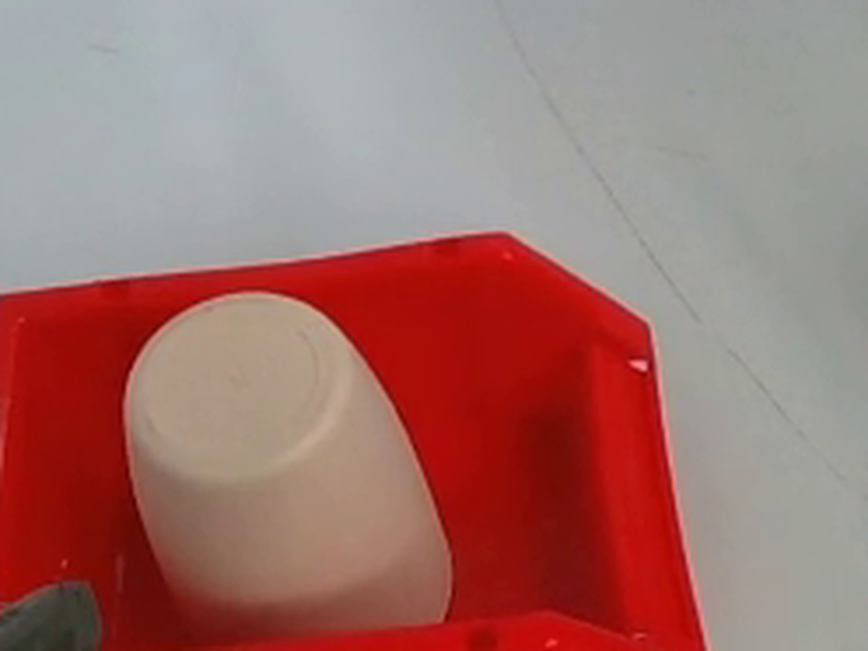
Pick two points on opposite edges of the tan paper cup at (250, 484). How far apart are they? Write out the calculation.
Real size ~ 7.1 cm
Edges: (142, 521), (407, 432)
Apparent size = sqrt((407 - 142)**2 + (521 - 432)**2) = 280 px
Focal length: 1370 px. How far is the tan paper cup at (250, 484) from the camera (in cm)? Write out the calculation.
Depth = focal length * real size / apparent size = 1370 * 7.1 / 280 = 34.7 cm
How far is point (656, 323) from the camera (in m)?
0.439
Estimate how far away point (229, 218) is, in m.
0.469
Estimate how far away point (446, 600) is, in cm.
39.8
